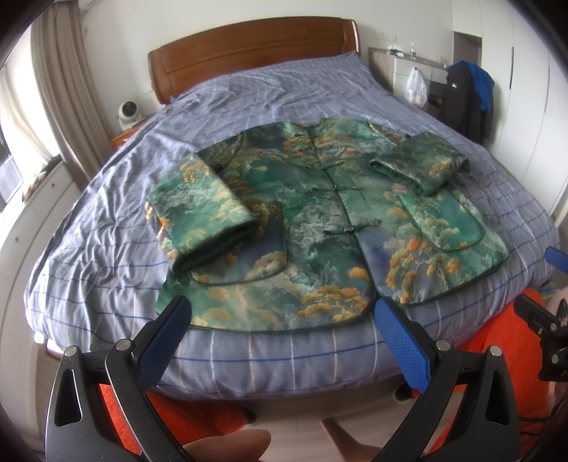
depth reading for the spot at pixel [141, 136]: 87.7 cm
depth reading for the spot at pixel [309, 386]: 19.9 cm
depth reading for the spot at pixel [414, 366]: 6.6 cm
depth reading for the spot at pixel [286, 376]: 20.3 cm
